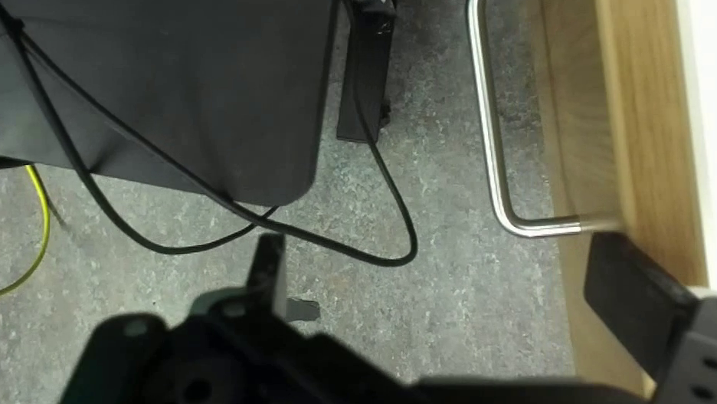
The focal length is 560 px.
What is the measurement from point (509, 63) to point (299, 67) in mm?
740

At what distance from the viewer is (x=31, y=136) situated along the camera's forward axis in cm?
29.4

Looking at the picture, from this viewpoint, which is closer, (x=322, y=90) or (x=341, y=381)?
(x=341, y=381)

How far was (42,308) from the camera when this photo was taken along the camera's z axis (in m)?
1.15

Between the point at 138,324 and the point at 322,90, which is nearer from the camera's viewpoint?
the point at 138,324

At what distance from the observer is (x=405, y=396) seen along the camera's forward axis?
86 millimetres

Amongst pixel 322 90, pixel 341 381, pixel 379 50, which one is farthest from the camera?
pixel 379 50

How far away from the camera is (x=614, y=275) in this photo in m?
0.15

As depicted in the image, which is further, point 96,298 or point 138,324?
point 96,298

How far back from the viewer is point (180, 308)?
1.09 metres

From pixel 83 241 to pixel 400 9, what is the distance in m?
0.76

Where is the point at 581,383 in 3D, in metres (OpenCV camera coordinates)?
(0.038, 0.031, 0.100)

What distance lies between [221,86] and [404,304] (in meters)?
0.80

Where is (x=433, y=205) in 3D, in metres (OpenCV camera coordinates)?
(0.128, 0.006, 0.980)

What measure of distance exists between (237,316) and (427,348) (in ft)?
3.10

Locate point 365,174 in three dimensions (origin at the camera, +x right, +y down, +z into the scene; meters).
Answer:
(0.012, -0.049, 0.991)

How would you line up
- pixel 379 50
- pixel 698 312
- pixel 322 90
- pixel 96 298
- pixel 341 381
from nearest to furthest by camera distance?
pixel 341 381, pixel 698 312, pixel 322 90, pixel 379 50, pixel 96 298

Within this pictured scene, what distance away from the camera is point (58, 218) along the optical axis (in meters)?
1.11

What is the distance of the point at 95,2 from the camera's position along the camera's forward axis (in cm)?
27.0

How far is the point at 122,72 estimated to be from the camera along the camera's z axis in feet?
0.90

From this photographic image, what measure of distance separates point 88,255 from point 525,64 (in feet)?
2.95

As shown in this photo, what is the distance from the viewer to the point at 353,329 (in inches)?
40.75

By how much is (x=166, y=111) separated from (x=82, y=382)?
0.661ft
